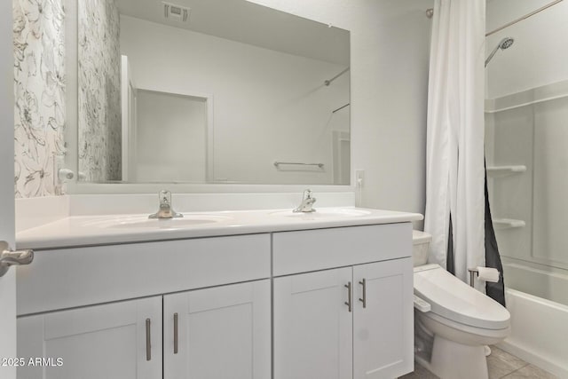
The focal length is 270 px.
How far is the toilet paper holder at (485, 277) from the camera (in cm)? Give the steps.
Opposite edges: (469, 278), (500, 273)
Real span ≈ 17.6 cm
Span in pixels = sqrt((500 - 469)^2 + (278 - 273)^2) = 31 px
Depth = focal length * real span / span in pixels = 270 * 17.6 / 31 = 153.3 cm
